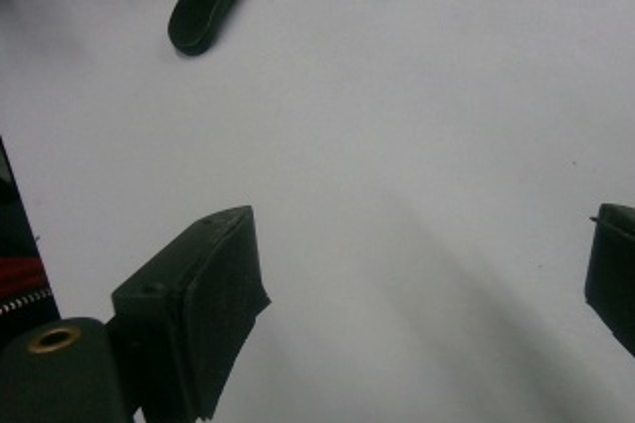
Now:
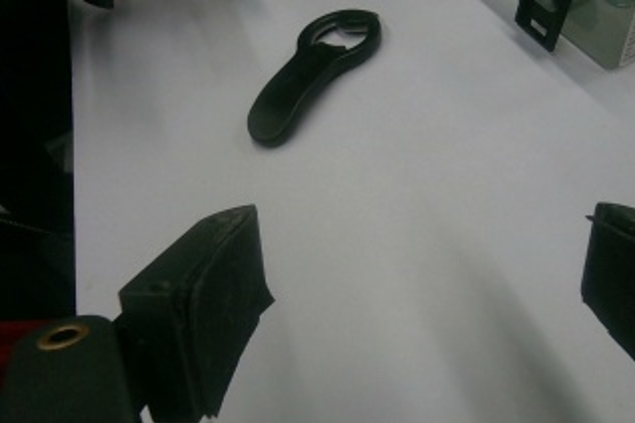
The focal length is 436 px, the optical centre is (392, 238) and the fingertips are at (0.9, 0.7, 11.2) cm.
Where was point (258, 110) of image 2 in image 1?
[178, 17]
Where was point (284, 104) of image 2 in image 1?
[204, 7]
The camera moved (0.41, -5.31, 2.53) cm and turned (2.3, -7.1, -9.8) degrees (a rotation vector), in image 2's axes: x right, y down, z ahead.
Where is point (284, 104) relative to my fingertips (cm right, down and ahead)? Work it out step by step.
Match in image 1: (204, 7)
Lens distortion: small
Without the rotation = (204, 7) rotated by (-2.3, 7.1, 9.8) degrees = (305, 15)
Disparity in y = 15 - 104 = -89 px
Pixels from centre = 15 - 238 = -223 px
Depth = (focal length * move down - pixels from centre * move ahead) / disparity = (436 * (-5.31) - (-223) * 2.53) / (-89) = (-2315.16 - (-564.19)) / (-89) = -1750.97 / (-89) = 19.7 cm
Right of the camera = (x - centre x) * depth / focal length = (284 - 392) * 19.7 / 436 = -4.9 cm
Down from the camera = (y - centre y) * depth / focal length = (104 - 238) * 19.7 / 436 = -6.1 cm
Offset = (right, down, depth) - fingertips = (-4.9, -6.1, 19.7) - (0.9, 0.7, 11.2) = (-5.8, -6.8, 8.5) cm
Would closing now pinch that exact spot? no
